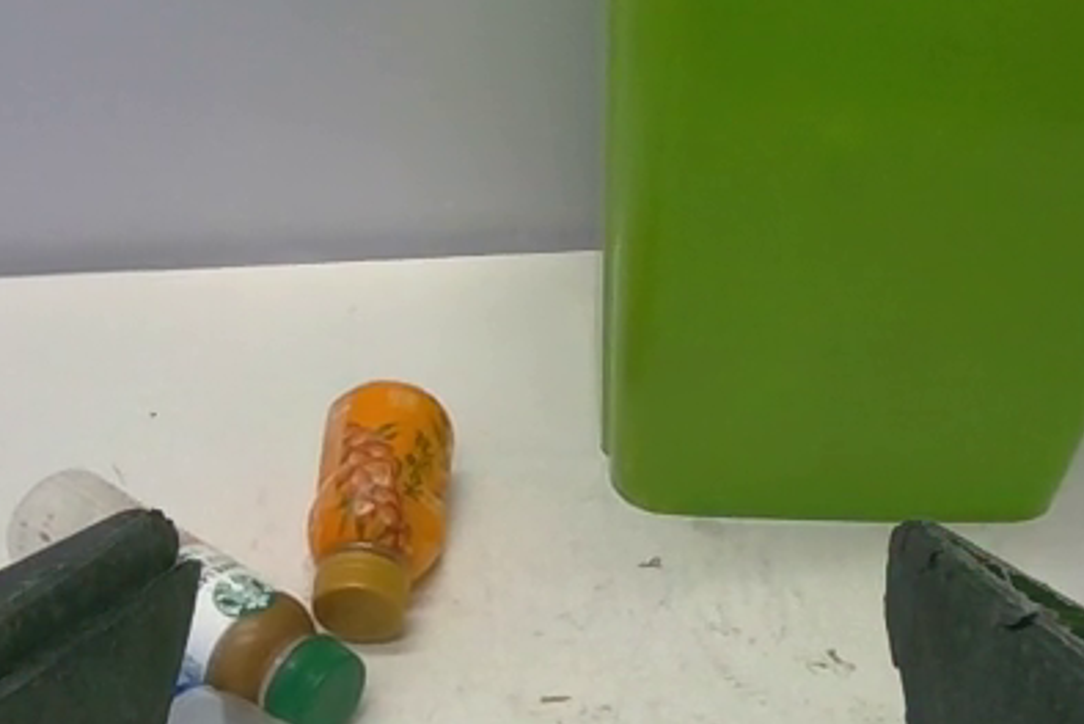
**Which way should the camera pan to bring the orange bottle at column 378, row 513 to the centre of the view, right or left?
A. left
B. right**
A

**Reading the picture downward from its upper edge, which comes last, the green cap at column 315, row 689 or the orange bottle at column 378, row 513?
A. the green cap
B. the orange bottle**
A

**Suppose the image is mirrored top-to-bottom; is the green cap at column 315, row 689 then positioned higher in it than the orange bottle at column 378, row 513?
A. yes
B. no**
A

